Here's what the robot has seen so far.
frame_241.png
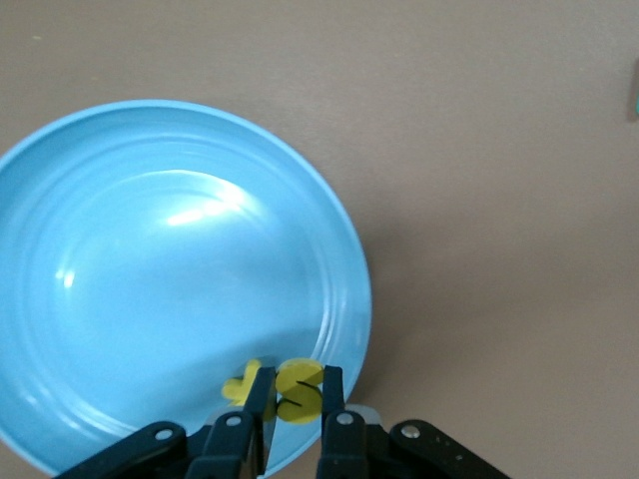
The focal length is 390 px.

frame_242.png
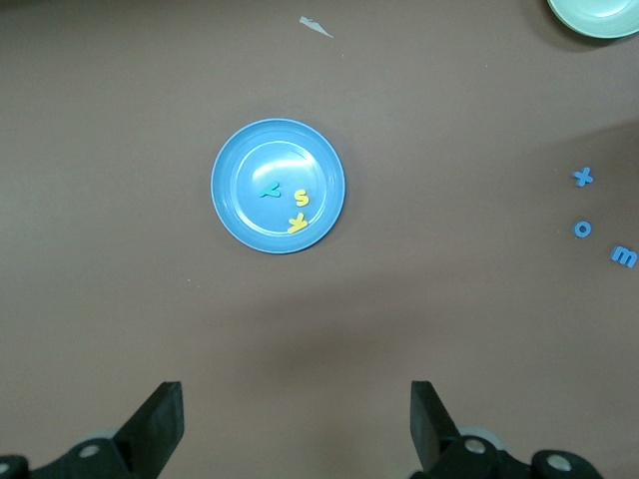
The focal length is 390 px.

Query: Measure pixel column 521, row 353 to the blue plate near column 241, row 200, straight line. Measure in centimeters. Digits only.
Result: 51.4
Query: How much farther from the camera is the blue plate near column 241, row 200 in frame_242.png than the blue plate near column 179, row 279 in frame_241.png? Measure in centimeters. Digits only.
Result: 38.8
